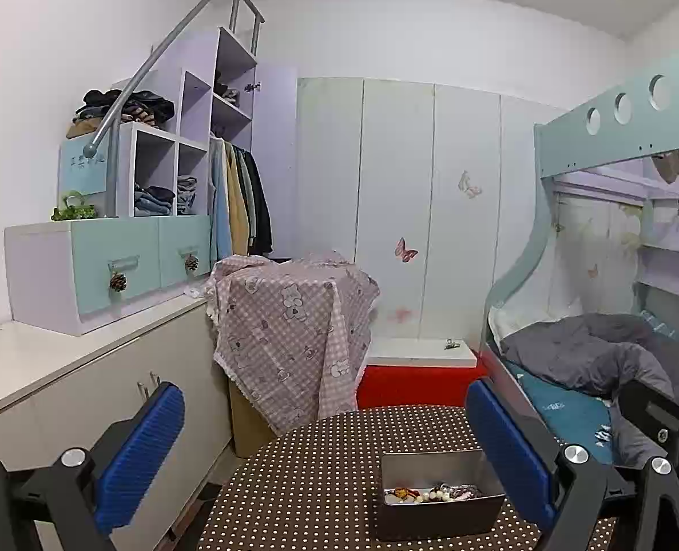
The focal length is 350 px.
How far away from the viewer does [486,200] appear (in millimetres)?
1806

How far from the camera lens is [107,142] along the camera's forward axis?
0.846 m

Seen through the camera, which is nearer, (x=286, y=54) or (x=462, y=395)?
(x=462, y=395)

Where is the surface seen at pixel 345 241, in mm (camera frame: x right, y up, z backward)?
(32, 186, -1923)

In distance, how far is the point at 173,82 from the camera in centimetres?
105.9

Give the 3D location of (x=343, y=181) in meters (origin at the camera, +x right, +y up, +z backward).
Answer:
(0.024, 0.510, -1.873)

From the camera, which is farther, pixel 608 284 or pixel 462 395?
pixel 608 284

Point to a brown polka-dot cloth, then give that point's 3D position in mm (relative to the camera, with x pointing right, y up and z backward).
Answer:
(300, 548), at (-39, -297, -299)

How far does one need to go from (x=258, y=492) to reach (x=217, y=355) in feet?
3.003

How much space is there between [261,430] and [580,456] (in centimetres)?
146.0

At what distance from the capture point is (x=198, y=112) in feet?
4.286

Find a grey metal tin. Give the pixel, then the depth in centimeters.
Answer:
(437, 516), 30.5 centimeters

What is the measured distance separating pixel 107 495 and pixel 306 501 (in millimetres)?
401

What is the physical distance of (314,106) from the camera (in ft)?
5.957

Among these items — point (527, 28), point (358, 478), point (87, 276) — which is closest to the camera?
point (358, 478)

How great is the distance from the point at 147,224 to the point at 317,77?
1358mm

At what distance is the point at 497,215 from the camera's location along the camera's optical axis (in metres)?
1.810

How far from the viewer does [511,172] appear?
1761 mm

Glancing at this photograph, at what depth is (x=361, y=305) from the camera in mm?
1654
